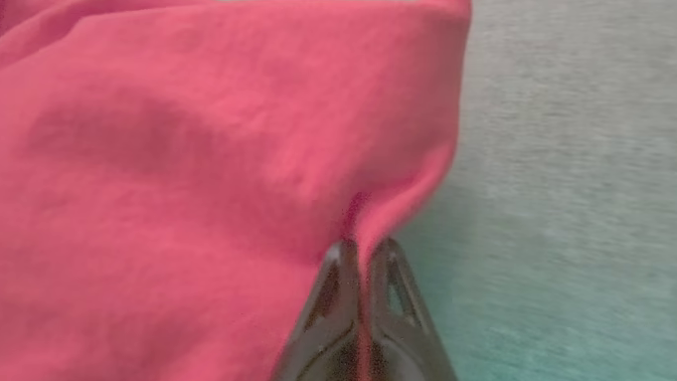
Query: What is the distance between the red cloth located at [118, 216] and the spot at [409, 154], measured point to point? In centimeters, please. A rough figure will do. Use a full sentence.
Result: The actual distance between the red cloth located at [118, 216] and the spot at [409, 154] is close to 6 cm.
Query: does the spot at [409, 154] sit further than 17 cm away from the lens
True or false?
Result: false
Query: Distance, the spot at [400, 160] to the spot at [88, 42]? In centimeters, please. A rough figure will do. Use a full sentence.
Result: Going straight from the spot at [400, 160] to the spot at [88, 42] covers 9 cm.
